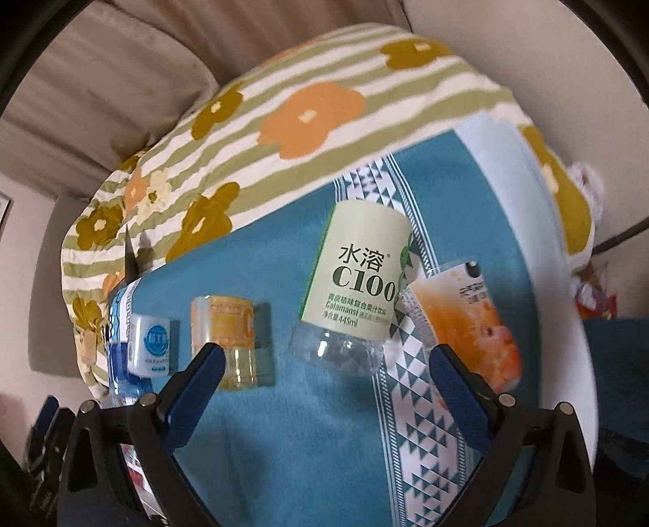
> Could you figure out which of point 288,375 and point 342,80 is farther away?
point 342,80
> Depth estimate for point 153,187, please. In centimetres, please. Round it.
80 centimeters
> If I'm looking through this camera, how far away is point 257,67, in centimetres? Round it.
74 centimeters
